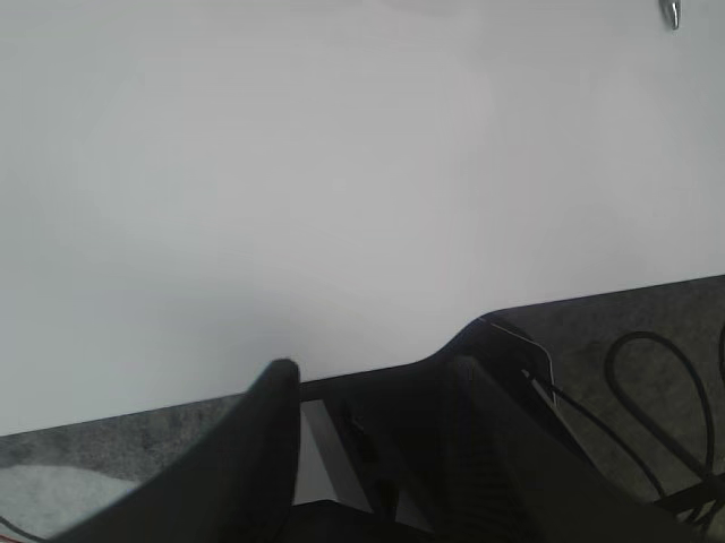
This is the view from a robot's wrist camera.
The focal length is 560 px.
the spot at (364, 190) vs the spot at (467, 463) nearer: the spot at (467, 463)
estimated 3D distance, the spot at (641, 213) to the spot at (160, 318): 32.0 cm
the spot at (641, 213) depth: 38.5 cm
